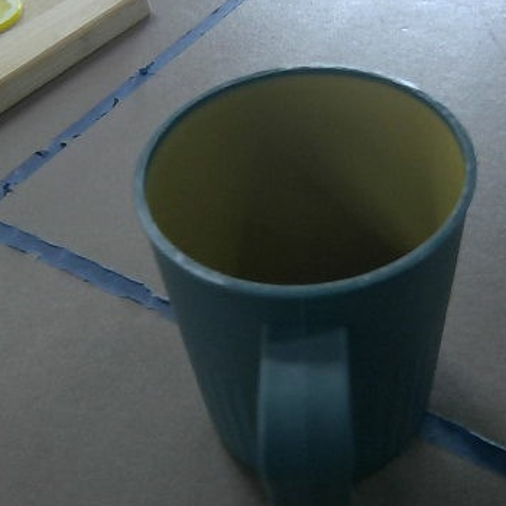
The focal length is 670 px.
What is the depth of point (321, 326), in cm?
14.1
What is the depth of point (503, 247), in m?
0.268
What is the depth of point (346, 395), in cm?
12.9
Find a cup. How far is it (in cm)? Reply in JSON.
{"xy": [304, 194], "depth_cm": 21.8}
